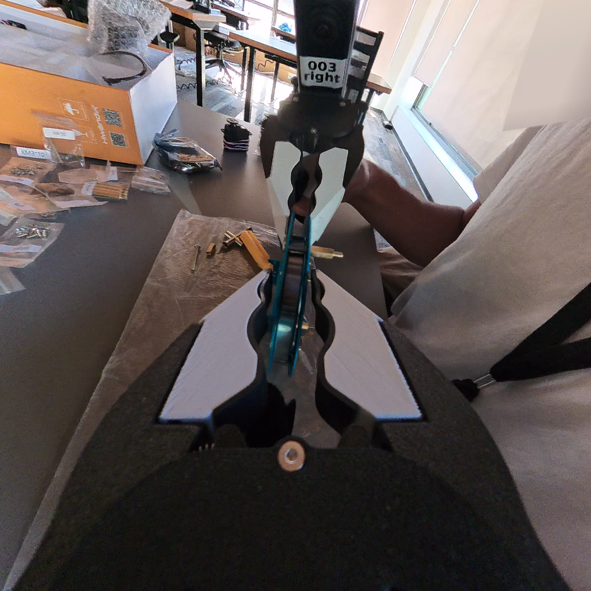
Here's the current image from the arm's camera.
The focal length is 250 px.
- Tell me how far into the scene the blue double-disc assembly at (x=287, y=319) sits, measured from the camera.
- Approx. 5.9 in.
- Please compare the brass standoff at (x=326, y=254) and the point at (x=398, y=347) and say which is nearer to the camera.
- The point at (x=398, y=347).
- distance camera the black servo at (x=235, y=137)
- Approx. 17.8 in.
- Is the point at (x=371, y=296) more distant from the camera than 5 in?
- Yes.
